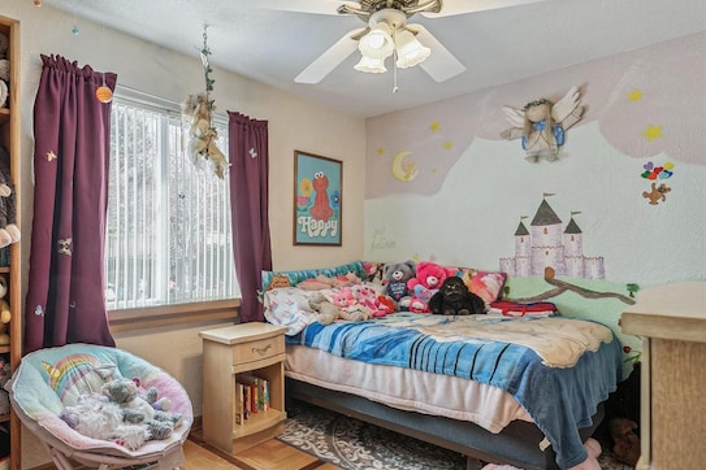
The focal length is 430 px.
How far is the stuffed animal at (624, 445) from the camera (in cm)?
244.5
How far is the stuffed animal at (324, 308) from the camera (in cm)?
290.2
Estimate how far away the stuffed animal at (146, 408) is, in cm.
196.5
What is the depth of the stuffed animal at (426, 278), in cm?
351.2
